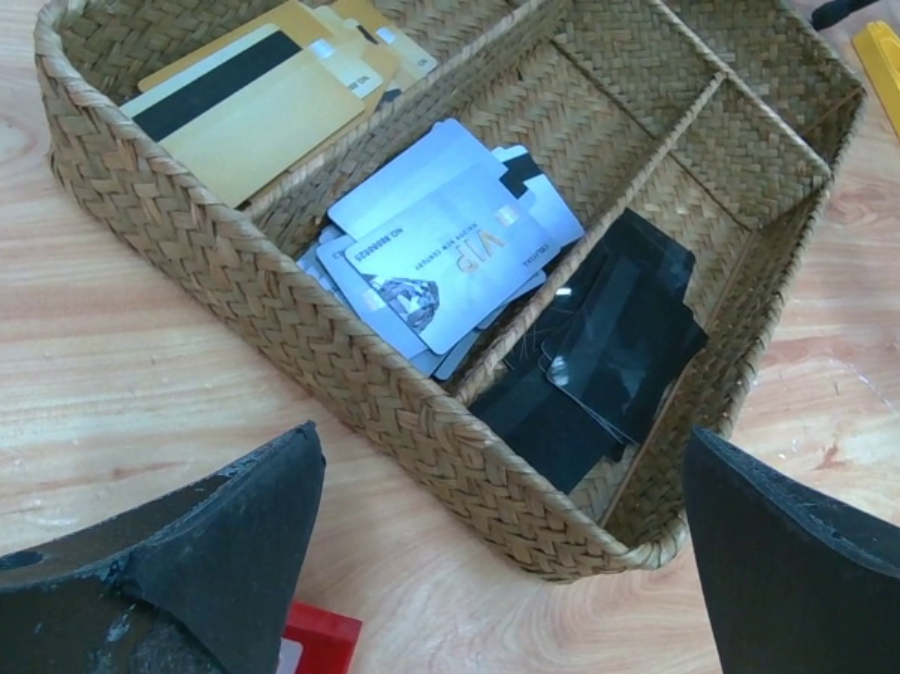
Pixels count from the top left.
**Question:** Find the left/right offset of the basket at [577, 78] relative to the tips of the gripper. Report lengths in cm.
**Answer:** Right by 4.0 centimeters

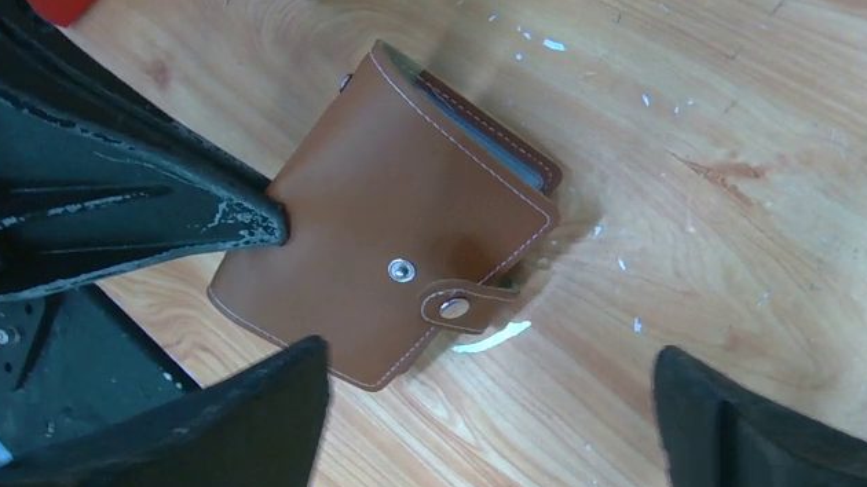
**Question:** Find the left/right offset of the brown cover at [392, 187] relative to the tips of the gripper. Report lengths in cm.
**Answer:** Left by 3.0 centimeters

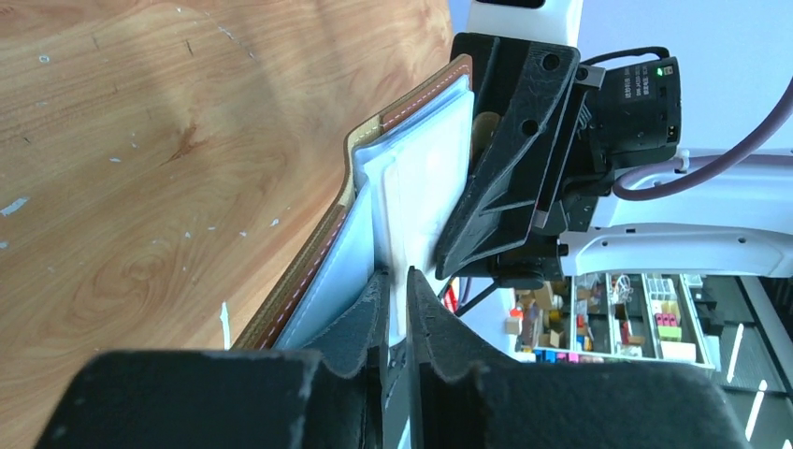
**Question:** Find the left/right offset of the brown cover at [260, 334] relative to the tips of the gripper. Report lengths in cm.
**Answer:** Left by 3.0 centimeters

